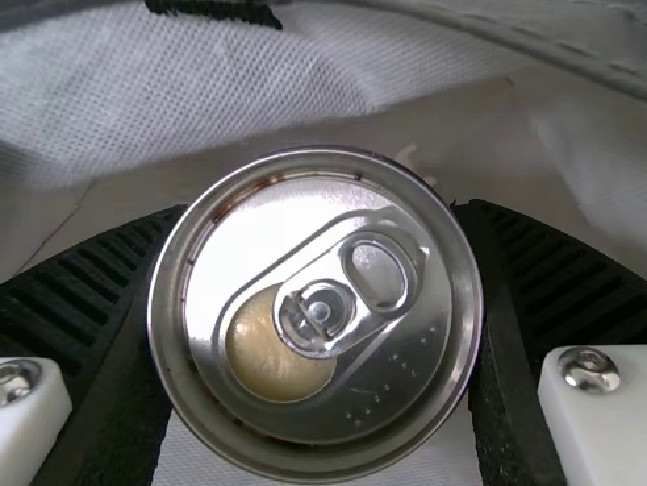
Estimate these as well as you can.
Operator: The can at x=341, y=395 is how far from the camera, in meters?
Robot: Approximately 0.083 m
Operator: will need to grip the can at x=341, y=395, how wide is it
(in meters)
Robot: Approximately 0.053 m
